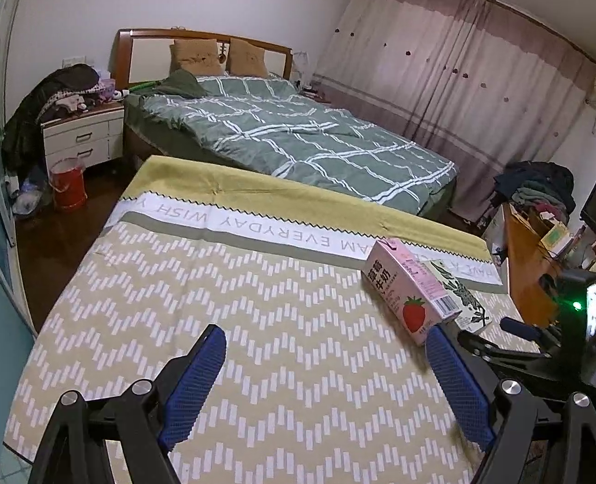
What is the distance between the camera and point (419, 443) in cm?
17.6

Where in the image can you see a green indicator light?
(577,305)

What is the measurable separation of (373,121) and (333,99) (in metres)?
0.580

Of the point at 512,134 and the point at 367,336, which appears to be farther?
the point at 512,134

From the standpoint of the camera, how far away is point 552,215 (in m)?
1.445

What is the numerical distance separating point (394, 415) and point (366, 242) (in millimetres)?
245

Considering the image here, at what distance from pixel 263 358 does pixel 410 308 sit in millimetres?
155

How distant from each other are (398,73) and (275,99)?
1.613 m

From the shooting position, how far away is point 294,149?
112.2 cm

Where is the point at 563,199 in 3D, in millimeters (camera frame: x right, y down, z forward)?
(2160, -391, 1546)

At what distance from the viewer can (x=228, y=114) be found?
4.373 ft

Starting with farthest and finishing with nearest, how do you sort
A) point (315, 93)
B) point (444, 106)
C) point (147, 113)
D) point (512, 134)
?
point (315, 93), point (444, 106), point (512, 134), point (147, 113)

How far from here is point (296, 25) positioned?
2446 mm

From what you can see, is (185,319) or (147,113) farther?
(147,113)

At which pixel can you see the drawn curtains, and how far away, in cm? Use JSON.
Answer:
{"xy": [454, 90], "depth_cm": 235.2}

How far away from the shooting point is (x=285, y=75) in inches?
108.65

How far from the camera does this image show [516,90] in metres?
1.933

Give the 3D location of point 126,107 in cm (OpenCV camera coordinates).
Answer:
(-113.5, -87.9, 145.1)

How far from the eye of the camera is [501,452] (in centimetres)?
3.9
